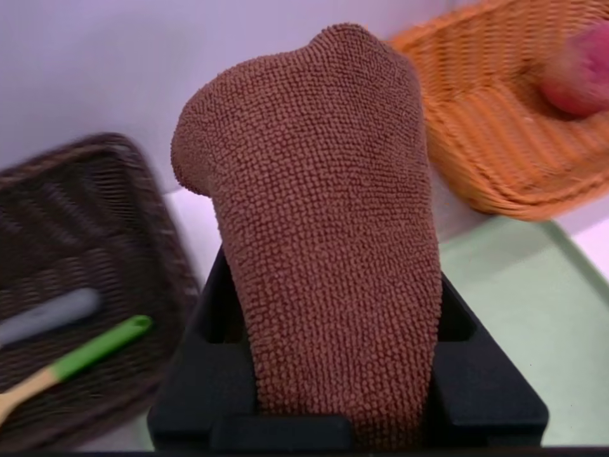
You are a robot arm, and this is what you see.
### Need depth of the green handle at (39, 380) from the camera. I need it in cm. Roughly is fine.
30cm

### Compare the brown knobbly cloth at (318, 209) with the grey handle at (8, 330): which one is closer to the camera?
the brown knobbly cloth

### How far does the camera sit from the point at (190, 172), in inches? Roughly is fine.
4in

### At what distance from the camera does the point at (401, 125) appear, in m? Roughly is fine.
0.08m

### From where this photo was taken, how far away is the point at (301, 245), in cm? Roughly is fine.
7cm

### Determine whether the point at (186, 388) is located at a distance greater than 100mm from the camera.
no

